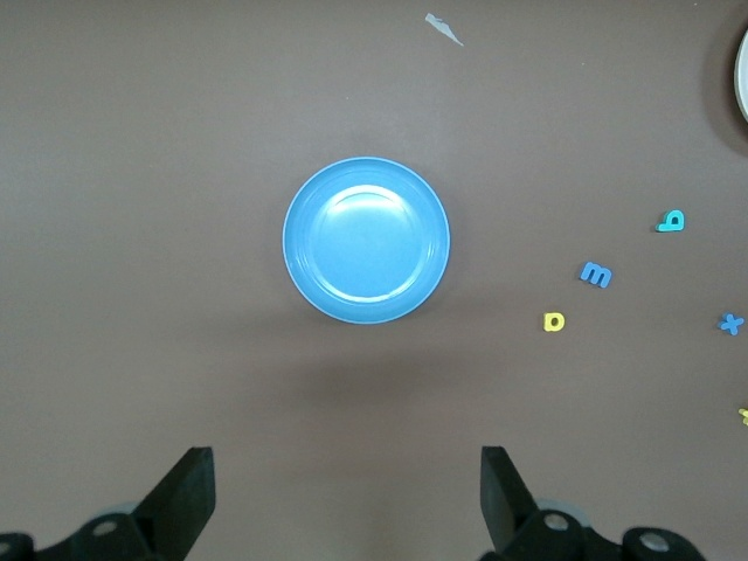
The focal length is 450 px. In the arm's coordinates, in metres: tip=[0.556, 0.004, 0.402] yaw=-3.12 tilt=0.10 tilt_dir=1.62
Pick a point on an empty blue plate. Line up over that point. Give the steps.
Empty blue plate: pixel (365, 240)
Where the gripper would land: (368, 276)
Gap right in the image ≈ -0.002 m
Gap up in the image ≈ 0.045 m
Image right, in the arm's axes = (cos(yaw), sin(yaw)) = (cos(-3.12), sin(-3.12)) = (-1.000, -0.022)
Image up, in the arm's axes = (-sin(yaw), cos(yaw)) = (0.022, -1.000)
Move = gap right * image right + gap up * image up = -0.002 * (-1.000, -0.022) + 0.045 * (0.022, -1.000) = (0.003, -0.045) m
New position = tip + move = (0.556, 0.004) + (0.003, -0.045) = (0.559, -0.041) m
Length of the move = sqrt(0.003^2 + (-0.045)^2) = 0.045 m
Lined up before moving (within 0.02 m)? 0.045 >= 0.02, so no
